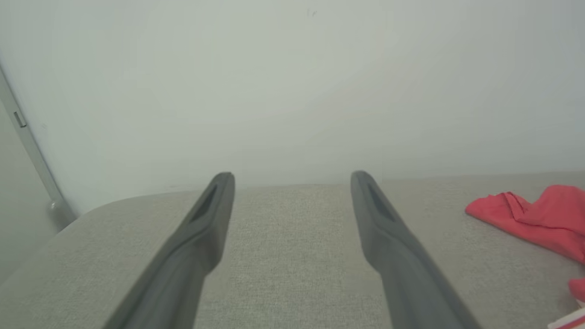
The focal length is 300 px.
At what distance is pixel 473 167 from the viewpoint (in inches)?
25.32

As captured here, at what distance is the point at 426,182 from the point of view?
44.5 centimetres

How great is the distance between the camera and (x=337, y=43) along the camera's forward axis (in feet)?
1.80

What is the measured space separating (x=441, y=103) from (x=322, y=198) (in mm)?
350

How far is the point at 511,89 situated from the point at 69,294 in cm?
77.4

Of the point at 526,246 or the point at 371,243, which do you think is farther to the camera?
the point at 526,246

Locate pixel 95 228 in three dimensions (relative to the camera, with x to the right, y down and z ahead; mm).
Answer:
(-280, 91, 422)

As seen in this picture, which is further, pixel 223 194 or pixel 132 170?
pixel 132 170

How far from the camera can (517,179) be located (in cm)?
42.5

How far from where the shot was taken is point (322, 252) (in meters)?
0.32

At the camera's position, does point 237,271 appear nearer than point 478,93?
Yes

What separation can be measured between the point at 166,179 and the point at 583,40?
3.022 ft

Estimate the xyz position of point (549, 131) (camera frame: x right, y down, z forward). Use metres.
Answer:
(0.549, -0.072, 0.595)

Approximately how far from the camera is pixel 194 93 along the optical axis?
2.007ft

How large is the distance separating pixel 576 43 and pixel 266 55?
596mm

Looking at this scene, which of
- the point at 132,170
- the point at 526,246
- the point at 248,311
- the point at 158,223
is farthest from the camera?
the point at 132,170

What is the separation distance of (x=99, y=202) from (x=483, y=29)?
3.096 feet

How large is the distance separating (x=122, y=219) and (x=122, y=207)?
0.05 m

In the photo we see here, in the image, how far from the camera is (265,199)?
0.44 meters

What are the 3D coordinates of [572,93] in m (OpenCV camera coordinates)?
(0.571, -0.145, 0.558)

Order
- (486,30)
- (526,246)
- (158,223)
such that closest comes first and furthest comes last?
(526,246), (158,223), (486,30)

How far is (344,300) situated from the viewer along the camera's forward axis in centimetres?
25.9

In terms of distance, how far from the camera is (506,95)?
0.57m
